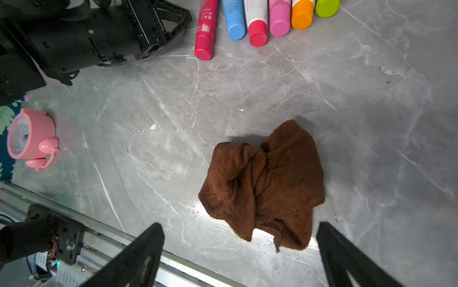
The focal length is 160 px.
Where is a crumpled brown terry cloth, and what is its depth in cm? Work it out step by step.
Position in the image: (267, 183)
Endpoints: (245, 240), (289, 120)
Size in pixels = √((289 − 245)² + (240 − 120)²) = 128 px
Actual size ≈ 15.3 cm
Distance = focal length × actual size ÷ size in pixels = 160 × 15.3 ÷ 128 = 19.1 cm
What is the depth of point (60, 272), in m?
0.35
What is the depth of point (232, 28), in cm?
24.1
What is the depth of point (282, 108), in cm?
23.0
